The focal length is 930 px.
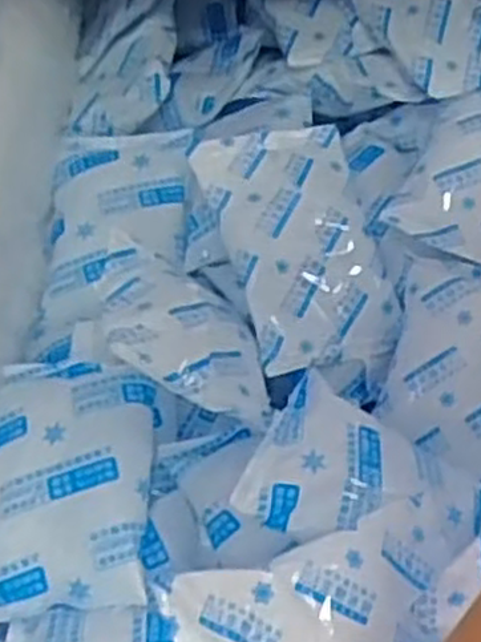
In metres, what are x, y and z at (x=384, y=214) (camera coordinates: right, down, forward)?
(0.091, -0.067, 0.583)

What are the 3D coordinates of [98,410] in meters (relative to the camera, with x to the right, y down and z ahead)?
(-0.073, 0.047, 0.494)

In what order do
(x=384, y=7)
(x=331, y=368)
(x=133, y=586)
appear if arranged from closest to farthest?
(x=133, y=586) < (x=331, y=368) < (x=384, y=7)

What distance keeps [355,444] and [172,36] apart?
38.2 centimetres

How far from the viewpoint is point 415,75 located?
0.633 m

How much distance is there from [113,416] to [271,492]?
100 millimetres

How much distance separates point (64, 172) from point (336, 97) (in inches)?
7.77

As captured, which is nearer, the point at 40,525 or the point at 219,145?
the point at 40,525

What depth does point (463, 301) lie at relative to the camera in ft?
1.779

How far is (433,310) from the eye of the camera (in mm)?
544

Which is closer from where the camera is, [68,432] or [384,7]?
[68,432]

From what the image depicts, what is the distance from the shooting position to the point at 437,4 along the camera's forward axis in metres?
0.644

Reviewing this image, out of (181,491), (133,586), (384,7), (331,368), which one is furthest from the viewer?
(384,7)

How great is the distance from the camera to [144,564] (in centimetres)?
46.7

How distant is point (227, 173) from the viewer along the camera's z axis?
1.922ft

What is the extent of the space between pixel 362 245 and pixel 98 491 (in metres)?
0.222

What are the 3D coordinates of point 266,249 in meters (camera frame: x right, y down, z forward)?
(0.016, -0.042, 0.554)

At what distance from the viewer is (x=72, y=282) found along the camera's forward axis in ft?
2.004

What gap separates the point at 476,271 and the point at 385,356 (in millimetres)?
76

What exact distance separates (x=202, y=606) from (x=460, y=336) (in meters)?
0.237

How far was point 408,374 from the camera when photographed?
540 mm

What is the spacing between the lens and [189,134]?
2.155 ft
